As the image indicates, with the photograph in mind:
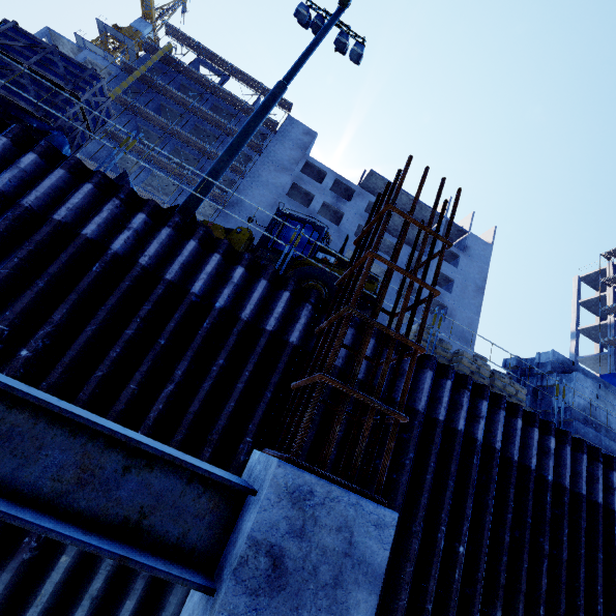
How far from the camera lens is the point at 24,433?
4.50 feet

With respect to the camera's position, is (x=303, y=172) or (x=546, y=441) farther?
(x=303, y=172)

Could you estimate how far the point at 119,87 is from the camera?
1235 inches

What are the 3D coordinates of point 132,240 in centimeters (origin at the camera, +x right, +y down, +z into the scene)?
(-314, -121, 597)

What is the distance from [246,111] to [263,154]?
17.7 feet

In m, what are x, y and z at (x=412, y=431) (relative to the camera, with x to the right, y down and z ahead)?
(2.07, 2.42, 6.51)

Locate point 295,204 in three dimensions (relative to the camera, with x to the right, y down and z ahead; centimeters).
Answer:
(-135, -1152, 3665)

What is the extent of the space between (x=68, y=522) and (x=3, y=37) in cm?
1065

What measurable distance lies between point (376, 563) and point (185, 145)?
39.5 metres

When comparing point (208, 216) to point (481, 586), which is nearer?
point (481, 586)

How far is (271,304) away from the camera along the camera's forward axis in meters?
6.47

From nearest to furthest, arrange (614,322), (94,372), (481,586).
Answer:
(94,372)
(481,586)
(614,322)

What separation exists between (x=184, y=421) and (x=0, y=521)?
93.4 inches

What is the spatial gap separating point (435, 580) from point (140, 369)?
20.3ft

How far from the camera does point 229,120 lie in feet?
130

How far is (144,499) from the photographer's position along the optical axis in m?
1.43

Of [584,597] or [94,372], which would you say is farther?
[584,597]

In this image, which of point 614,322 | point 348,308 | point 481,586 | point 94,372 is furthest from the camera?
point 614,322

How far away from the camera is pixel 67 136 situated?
7670 millimetres

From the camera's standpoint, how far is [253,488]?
4.92 feet

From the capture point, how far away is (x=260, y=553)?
49.8 inches

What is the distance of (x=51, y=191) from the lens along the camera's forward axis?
19.0ft

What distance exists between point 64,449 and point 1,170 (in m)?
6.70
